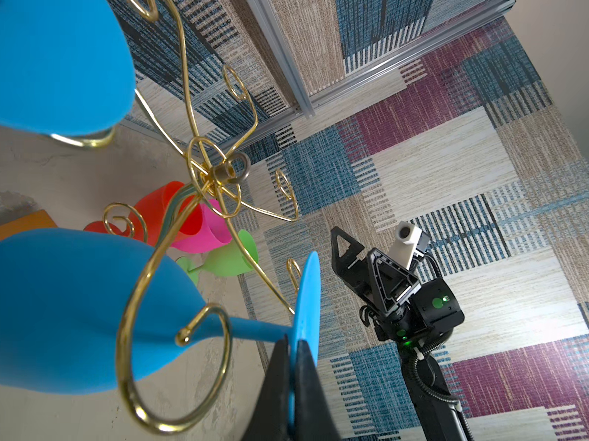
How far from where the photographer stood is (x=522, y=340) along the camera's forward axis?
0.62 metres

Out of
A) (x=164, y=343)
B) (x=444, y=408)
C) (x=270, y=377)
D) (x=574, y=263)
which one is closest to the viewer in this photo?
(x=270, y=377)

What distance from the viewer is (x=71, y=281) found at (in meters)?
0.11

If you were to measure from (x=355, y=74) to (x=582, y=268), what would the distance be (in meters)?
0.73

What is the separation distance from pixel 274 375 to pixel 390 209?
71.0cm

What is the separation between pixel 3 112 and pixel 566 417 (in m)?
1.00

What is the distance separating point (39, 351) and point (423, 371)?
0.45 meters

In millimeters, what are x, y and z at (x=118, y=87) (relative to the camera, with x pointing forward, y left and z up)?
(82, 59, 42)

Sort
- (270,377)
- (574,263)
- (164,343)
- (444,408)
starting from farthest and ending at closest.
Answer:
1. (574,263)
2. (444,408)
3. (164,343)
4. (270,377)

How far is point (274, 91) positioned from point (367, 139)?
304 millimetres

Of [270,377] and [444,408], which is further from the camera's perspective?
[444,408]

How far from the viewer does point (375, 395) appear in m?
0.72

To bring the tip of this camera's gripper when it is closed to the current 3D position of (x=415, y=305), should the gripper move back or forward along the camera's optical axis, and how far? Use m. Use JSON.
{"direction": "forward", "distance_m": 0.320}

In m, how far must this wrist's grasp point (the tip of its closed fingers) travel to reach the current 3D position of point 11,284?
0.12

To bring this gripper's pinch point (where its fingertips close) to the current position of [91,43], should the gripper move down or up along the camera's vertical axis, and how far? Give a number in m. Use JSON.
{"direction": "up", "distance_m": 0.100}

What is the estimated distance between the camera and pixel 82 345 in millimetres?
104

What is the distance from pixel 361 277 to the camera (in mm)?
412

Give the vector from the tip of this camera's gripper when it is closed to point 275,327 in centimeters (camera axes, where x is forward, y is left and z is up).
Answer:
(1.2, 0.9, 0.5)

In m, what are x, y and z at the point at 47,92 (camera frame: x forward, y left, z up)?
(0.061, 0.061, 0.030)

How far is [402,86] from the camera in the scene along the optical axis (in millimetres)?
723

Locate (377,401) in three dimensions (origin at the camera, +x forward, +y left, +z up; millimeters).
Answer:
(718, -237, -485)

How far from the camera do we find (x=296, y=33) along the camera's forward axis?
0.52 metres

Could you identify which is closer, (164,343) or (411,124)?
(164,343)

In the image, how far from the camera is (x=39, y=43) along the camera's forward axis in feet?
0.20

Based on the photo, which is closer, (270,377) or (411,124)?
(270,377)

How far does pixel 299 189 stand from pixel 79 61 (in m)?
0.75

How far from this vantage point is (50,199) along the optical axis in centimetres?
36.1
